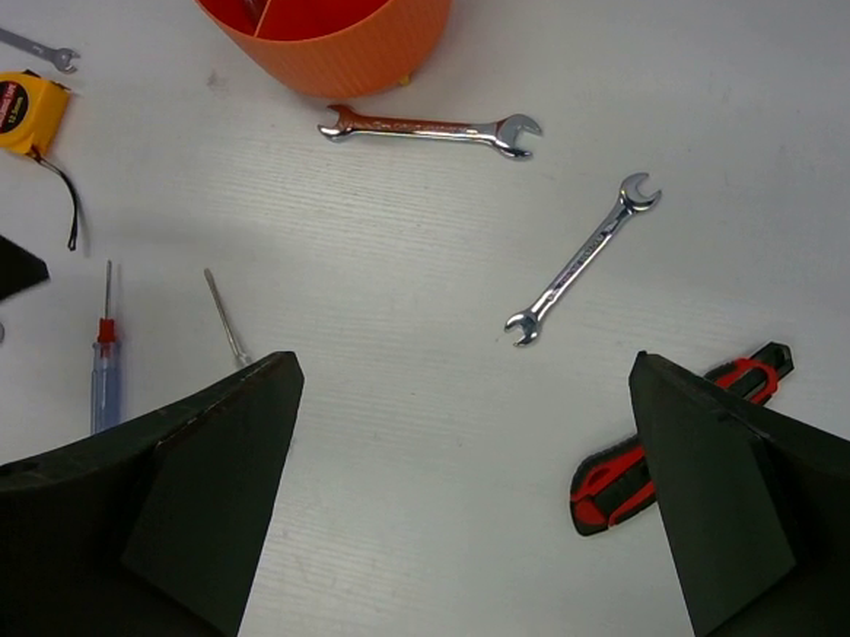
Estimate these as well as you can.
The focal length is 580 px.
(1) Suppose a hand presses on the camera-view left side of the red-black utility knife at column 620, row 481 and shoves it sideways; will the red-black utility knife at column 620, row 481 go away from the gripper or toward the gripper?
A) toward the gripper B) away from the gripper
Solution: B
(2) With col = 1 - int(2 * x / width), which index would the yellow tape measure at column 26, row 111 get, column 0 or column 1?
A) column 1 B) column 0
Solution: A
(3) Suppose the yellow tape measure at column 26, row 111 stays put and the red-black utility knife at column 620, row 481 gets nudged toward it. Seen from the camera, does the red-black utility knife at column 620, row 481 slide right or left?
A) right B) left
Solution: B
